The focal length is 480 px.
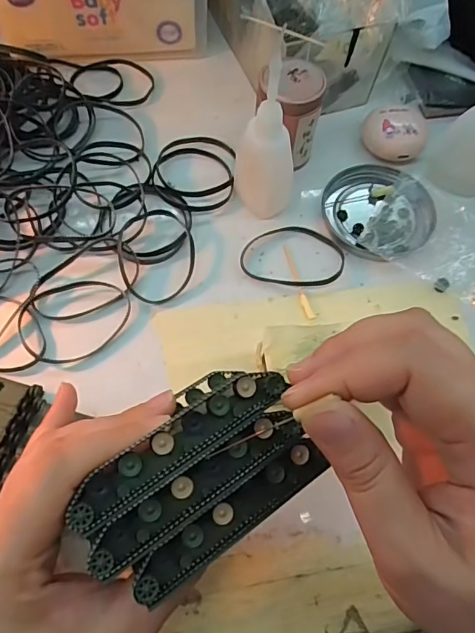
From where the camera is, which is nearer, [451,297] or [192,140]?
[451,297]

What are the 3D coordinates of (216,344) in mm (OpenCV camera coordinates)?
(-13, 18, 301)

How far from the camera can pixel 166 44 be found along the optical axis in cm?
40.5

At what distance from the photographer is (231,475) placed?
0.597ft

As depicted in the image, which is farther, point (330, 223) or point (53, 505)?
point (330, 223)

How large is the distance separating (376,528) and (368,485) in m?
0.014

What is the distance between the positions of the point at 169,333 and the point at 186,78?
233mm

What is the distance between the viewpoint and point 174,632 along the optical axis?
236mm

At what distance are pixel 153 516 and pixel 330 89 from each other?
342 mm

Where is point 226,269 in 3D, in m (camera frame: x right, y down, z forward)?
(-0.008, -0.032, 0.326)

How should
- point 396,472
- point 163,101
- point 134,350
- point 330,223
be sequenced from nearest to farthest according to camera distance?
point 396,472, point 134,350, point 330,223, point 163,101

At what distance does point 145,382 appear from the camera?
0.288m

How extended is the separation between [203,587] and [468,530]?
0.497ft

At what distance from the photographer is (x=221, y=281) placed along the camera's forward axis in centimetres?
32.2

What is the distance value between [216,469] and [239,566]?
3.97 inches

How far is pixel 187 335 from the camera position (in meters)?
0.304

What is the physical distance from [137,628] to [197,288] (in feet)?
0.643

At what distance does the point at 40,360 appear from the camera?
291 millimetres

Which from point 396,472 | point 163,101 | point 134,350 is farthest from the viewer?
point 163,101

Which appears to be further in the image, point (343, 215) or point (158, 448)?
point (343, 215)

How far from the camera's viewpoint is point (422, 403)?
0.465 ft

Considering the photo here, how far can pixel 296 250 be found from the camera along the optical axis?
13.16 inches

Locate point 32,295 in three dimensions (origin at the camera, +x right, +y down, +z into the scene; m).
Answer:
(-0.132, -0.014, 0.309)
